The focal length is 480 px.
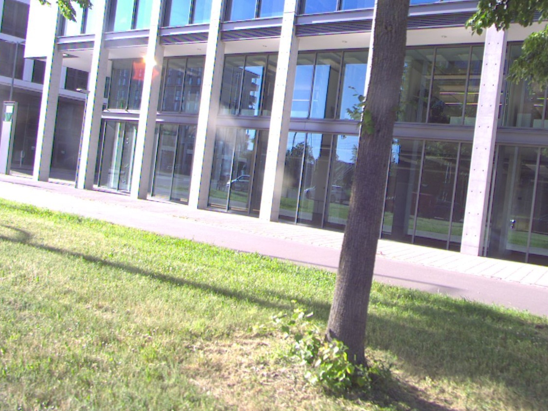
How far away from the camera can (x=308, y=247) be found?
12.2 meters

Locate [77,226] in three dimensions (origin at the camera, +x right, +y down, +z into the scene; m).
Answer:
(-4.10, 0.42, 10.76)

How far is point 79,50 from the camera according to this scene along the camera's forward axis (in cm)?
2576

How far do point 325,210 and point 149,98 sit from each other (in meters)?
9.50

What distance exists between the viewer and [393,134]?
3497mm

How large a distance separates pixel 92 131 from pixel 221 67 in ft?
27.5

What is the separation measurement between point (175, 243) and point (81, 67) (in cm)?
2360

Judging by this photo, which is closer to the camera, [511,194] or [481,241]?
[481,241]

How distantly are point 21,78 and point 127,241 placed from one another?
136 feet

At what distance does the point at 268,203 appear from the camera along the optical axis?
17.7 m

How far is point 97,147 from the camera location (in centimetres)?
2497

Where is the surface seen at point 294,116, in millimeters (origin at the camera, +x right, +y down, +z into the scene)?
(909, -3592, 19952)

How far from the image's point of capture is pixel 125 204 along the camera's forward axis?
1934 centimetres

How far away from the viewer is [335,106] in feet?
66.2

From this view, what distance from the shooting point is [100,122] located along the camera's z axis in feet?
81.7

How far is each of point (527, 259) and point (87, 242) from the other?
12.2 m

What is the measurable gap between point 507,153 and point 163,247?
480 inches

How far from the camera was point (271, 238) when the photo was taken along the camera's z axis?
13382mm

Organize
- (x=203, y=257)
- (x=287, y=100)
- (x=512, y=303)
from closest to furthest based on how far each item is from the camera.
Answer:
(x=512, y=303) < (x=203, y=257) < (x=287, y=100)

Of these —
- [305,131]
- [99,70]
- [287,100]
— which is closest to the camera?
[287,100]

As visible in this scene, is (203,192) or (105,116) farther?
(105,116)

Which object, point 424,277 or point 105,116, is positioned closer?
point 424,277

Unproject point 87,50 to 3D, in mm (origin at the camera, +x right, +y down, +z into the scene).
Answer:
(-9294, -7559, 25318)
